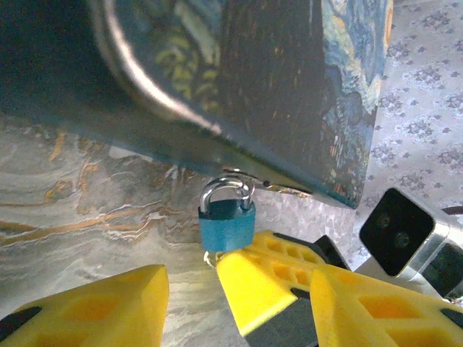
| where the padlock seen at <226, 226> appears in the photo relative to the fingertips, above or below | above |
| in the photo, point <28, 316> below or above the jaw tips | below |
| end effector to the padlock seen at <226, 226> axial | 3.1 centimetres |
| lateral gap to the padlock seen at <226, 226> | left by 0.6 centimetres |
